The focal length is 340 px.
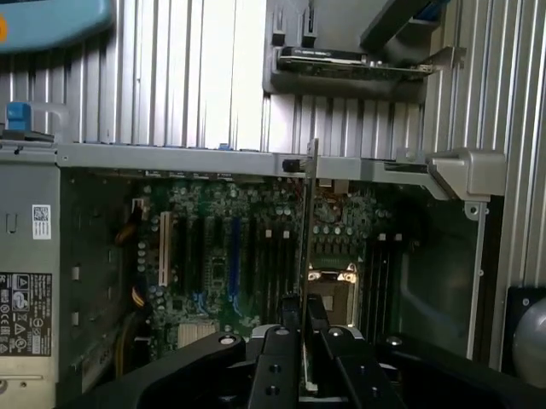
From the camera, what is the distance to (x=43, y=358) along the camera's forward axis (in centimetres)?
24.9

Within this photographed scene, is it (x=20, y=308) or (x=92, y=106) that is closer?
(x=20, y=308)

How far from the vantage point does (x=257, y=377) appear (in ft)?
0.269

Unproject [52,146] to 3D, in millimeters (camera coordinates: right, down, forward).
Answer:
(-158, -44, 239)

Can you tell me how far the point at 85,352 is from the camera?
0.962 ft

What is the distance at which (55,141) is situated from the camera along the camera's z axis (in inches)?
10.19

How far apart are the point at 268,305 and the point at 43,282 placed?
0.239 m

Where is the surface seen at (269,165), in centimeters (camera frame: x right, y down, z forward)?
(-0.3, -3.1, 24.8)

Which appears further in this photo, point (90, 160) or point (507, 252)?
point (507, 252)

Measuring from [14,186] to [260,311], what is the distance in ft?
0.917

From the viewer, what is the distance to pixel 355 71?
35.5 centimetres

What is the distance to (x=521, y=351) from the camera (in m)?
0.444

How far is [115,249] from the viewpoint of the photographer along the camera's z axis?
1.154 ft

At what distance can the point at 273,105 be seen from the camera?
407 mm

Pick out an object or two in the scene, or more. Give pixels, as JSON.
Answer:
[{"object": "ram", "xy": [309, 214]}]

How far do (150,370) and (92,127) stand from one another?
0.382 metres

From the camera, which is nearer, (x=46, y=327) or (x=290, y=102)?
(x=46, y=327)

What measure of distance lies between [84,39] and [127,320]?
0.322m
